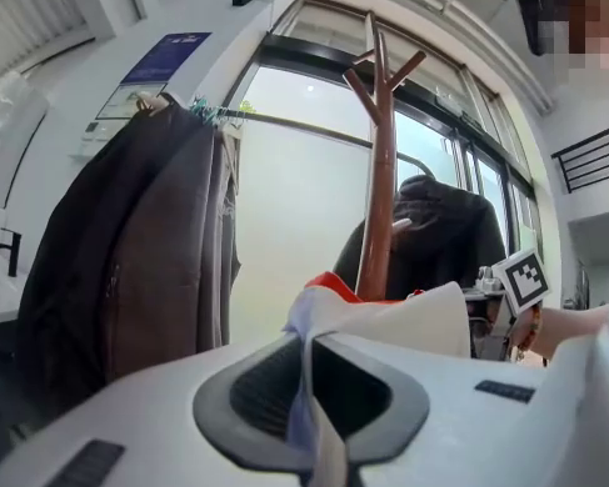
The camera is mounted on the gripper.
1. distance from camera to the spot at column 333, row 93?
1.153 m
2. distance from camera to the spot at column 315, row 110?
1.094 m
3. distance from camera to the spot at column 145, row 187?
0.222 m
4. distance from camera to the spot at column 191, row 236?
0.272 m
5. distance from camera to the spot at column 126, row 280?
0.193 m
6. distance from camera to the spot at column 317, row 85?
1.136 m
